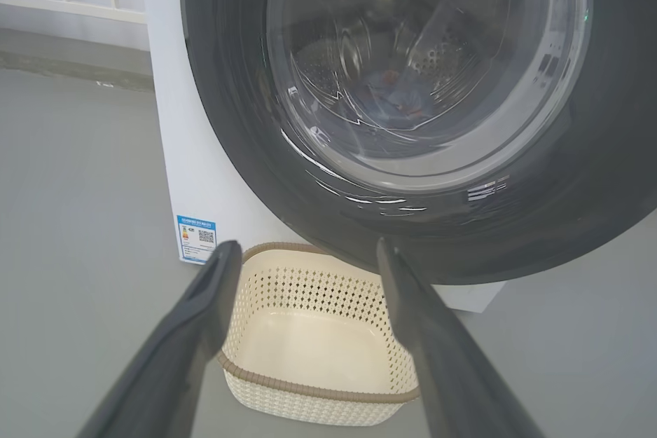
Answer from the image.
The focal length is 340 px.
1. Which side, right or left, should the arm veer to deliberately nudge the white washing machine at x=461, y=98?
Right
2. Suppose the image is cut down the middle and the two halves trade places. Would the white washing machine at x=461, y=98 then sit in the left-hand half?
Yes
